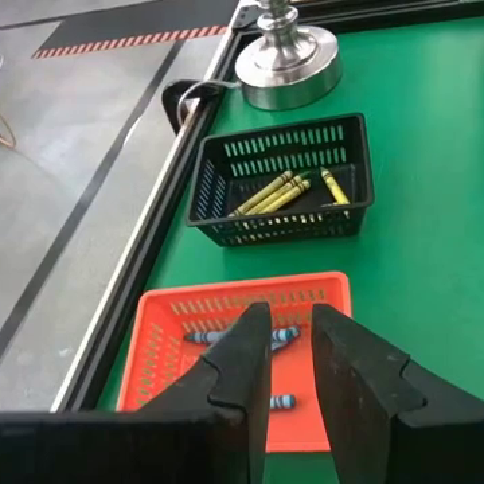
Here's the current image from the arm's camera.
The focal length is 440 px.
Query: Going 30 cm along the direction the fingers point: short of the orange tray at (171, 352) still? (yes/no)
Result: No.
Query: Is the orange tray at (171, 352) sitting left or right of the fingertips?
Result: That's left.
